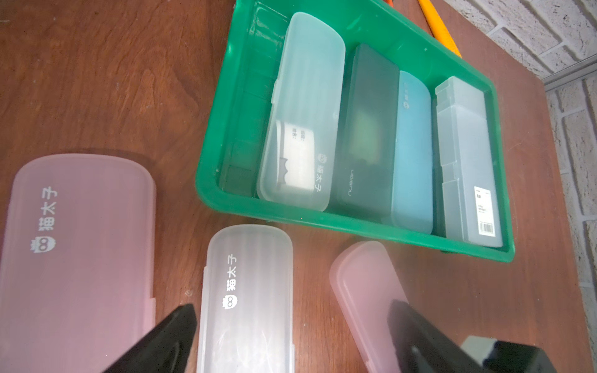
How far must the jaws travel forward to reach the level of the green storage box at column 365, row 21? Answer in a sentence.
Along the tool axis, the green storage box at column 365, row 21 sits beyond the tool tip by 0.242 m.
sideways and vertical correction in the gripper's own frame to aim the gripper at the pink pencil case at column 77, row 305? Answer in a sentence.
Aligning the claw with the pink pencil case at column 77, row 305 in the gripper's frame takes 0.138 m to the left and 0.032 m down.
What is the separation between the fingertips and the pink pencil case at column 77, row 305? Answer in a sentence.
The pink pencil case at column 77, row 305 is located 0.143 m from the end effector's fingertips.
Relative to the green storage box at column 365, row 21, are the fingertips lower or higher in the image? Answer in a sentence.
In the image, the fingertips appear lower than the green storage box at column 365, row 21.
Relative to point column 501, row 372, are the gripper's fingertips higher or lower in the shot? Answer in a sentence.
In the shot, the gripper's fingertips appear higher than point column 501, row 372.
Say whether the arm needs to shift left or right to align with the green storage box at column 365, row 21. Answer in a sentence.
In the photo, the green storage box at column 365, row 21 is found to the right of the gripper.
